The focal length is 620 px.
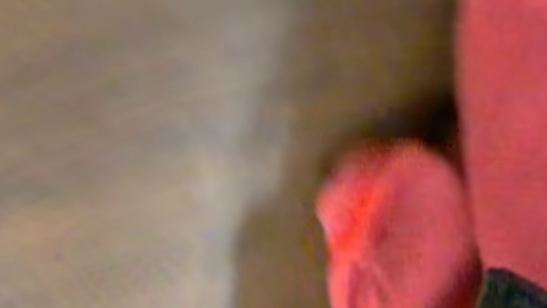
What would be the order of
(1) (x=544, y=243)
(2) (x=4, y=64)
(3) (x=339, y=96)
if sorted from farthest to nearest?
1. (3) (x=339, y=96)
2. (1) (x=544, y=243)
3. (2) (x=4, y=64)

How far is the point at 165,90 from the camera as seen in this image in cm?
22.4

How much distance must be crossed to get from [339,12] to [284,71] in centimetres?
3.2

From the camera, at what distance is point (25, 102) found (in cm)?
20.4

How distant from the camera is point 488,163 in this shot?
234 millimetres

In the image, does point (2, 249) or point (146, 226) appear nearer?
point (2, 249)

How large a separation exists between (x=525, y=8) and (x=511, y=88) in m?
0.03

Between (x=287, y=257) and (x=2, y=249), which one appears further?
(x=287, y=257)

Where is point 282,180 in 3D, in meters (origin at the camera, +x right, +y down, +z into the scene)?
(0.002, 0.010, 0.253)

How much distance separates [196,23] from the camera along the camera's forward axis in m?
0.22

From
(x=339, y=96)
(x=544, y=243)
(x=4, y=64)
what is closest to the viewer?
(x=4, y=64)

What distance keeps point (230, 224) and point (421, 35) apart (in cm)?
11.0

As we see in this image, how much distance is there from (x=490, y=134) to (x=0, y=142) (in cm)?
17.2

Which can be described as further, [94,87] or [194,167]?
[194,167]

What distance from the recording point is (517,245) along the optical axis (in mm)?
230

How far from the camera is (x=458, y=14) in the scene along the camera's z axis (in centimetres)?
26.6

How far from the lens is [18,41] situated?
0.20m

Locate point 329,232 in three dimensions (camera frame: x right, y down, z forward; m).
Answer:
(0.021, 0.030, 0.255)

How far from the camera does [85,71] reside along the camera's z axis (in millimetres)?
210

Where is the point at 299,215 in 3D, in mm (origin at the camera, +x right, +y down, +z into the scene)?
(9, 24, 260)

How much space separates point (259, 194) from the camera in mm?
250

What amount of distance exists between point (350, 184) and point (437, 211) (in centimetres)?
3.2
